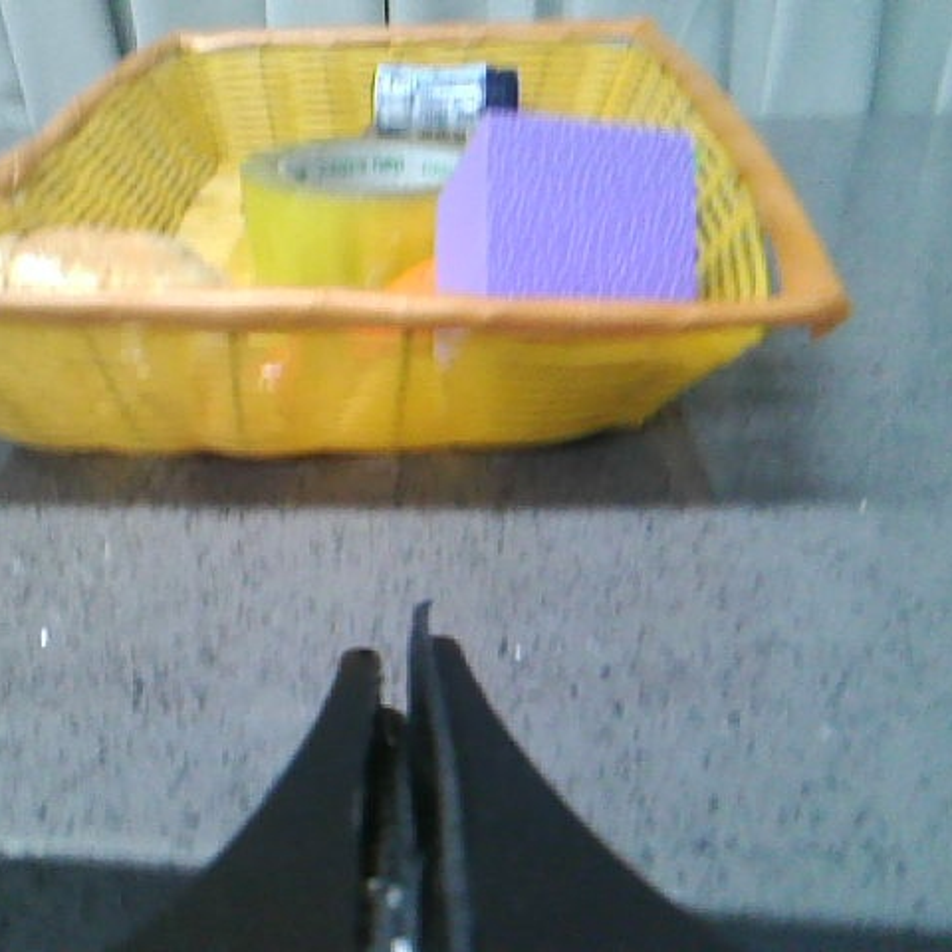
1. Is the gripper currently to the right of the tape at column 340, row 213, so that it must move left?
yes
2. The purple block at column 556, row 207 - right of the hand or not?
yes
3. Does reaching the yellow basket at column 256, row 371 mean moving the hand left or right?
left
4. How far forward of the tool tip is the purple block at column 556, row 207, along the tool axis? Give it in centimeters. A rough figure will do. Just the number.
17
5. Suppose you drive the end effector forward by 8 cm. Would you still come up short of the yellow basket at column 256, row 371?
yes
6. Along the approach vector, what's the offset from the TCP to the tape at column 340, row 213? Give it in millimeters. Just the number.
258
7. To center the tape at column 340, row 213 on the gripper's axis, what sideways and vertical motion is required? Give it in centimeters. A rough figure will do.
2 left / 3 up
